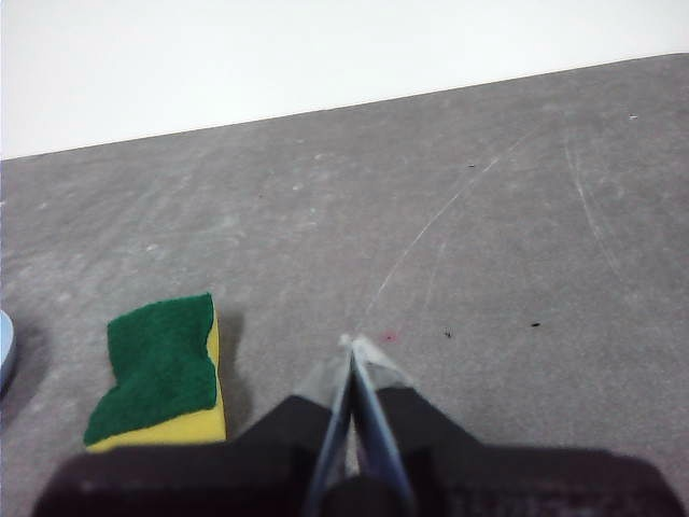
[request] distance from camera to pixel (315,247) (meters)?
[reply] 0.41 m
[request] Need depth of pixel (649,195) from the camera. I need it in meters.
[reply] 0.39 m
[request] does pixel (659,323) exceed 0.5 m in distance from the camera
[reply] no
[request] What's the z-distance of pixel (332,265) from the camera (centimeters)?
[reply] 39 cm
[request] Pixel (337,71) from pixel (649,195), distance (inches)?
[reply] 18 in
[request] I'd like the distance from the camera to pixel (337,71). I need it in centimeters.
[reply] 71 cm
